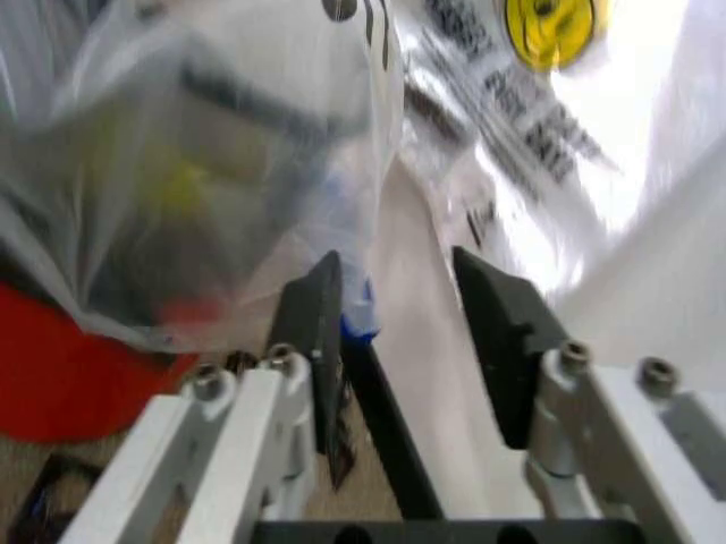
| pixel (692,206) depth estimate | 27.0cm. |
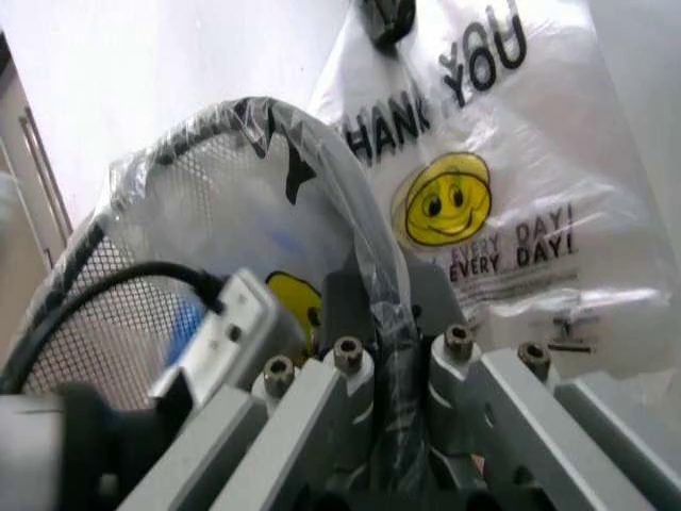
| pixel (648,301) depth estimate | 26.3cm. |
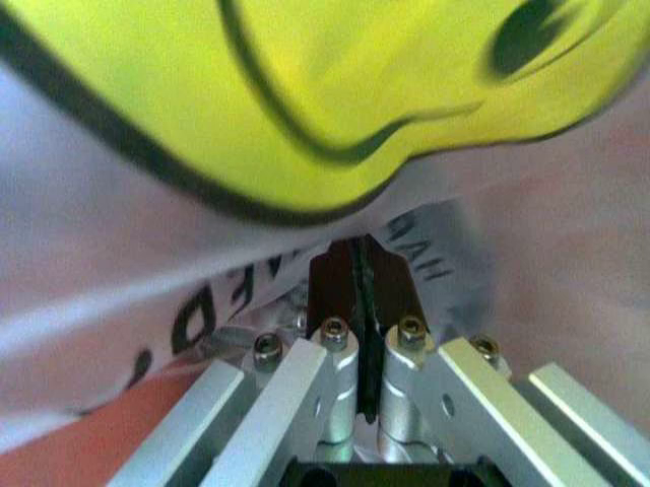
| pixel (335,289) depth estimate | 11.3cm. |
